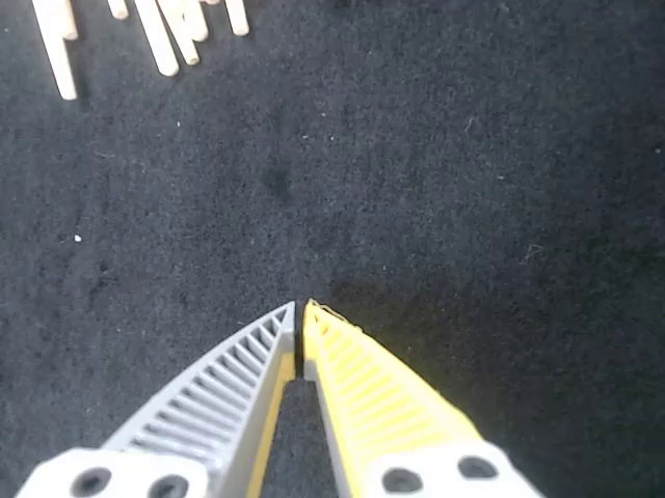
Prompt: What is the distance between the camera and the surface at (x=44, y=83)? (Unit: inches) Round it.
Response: about 7 in

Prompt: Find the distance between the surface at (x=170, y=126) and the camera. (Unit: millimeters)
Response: about 161 mm

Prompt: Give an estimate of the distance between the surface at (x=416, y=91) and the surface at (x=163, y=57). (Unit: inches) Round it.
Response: about 3 in

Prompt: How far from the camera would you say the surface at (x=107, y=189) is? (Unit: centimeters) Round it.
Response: about 16 cm

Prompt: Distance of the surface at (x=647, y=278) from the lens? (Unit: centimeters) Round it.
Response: about 14 cm

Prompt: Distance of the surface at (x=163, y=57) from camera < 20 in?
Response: yes

